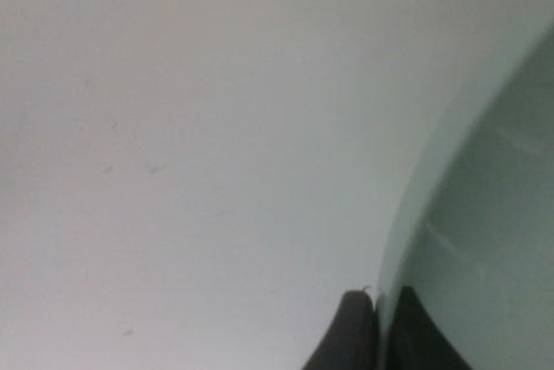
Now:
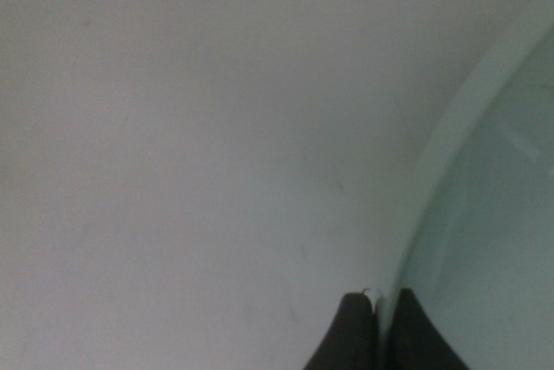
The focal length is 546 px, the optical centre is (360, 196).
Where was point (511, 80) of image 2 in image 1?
moved
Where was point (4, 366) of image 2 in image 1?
out of view
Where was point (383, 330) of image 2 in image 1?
on the gripper
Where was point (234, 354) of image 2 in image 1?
out of view
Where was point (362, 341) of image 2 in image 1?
on the gripper
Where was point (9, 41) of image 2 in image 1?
out of view
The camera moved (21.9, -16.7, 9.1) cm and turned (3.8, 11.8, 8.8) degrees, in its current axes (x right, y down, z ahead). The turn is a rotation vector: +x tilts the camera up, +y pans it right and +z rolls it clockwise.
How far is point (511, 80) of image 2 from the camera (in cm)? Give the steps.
In image 1: it moved, so can't triangulate
Depth by eye ~ 11.5 cm
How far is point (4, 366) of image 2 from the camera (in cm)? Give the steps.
In image 1: out of view, so can't triangulate
Depth by eye ~ 12.7 cm
